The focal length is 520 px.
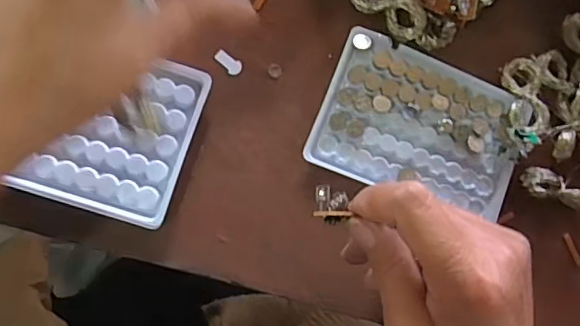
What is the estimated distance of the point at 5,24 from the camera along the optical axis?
0.185 metres

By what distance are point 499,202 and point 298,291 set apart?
13.9cm

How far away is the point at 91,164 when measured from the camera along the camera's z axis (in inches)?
12.06

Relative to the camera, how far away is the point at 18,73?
0.615ft

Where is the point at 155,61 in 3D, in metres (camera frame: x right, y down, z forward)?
(-0.078, -0.059, 0.313)

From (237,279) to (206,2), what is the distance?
162 mm

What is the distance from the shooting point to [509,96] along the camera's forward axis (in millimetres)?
330

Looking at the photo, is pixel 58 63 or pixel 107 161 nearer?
pixel 58 63

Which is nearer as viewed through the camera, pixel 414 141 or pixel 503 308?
pixel 503 308

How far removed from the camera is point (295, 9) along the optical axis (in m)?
0.339

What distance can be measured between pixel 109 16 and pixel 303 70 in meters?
0.154

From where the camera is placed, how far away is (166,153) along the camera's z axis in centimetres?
31.0

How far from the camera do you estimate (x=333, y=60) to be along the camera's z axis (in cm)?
32.9

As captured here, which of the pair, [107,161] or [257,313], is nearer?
[107,161]

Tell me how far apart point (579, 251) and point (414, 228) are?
189mm

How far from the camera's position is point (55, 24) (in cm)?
18.6

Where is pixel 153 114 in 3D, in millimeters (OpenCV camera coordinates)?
(-79, -28, 311)

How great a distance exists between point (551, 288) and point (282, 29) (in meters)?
0.247

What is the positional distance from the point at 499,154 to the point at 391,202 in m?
0.148

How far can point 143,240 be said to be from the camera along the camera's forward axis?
1.022 ft

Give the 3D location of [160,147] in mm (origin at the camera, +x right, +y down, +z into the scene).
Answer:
(-74, -9, 309)

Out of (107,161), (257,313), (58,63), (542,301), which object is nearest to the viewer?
(58,63)

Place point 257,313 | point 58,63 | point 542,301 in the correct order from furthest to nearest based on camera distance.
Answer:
point 257,313
point 542,301
point 58,63
